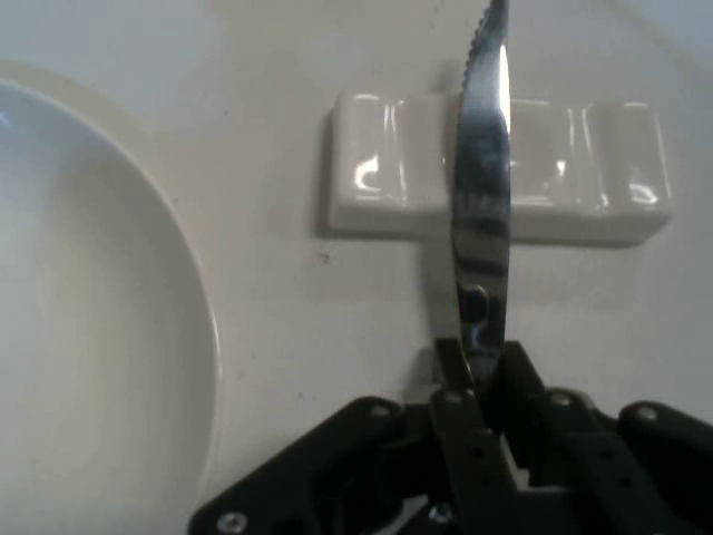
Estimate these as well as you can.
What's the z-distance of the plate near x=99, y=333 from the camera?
The distance from the camera to the plate near x=99, y=333 comes out to 0.190 metres.
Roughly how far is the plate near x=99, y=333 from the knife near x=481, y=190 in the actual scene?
Taking depth into account, the plate near x=99, y=333 and the knife near x=481, y=190 are 0.114 metres apart.
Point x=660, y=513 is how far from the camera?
The camera depth at point x=660, y=513 is 0.095 metres.
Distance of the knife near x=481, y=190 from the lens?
From where the picture was taken, the knife near x=481, y=190 is about 0.186 metres away.
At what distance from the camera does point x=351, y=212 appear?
Looking through the camera, point x=351, y=212 is about 0.195 metres away.
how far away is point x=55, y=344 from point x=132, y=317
A straight line from point x=132, y=317 to point x=55, y=344 would be 0.022 metres long.
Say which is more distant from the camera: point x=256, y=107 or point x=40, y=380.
Comparing point x=256, y=107 with point x=40, y=380, the object at greater depth is point x=256, y=107.
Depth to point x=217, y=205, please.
From the viewpoint of this photo, point x=217, y=205 is 0.207 metres away.
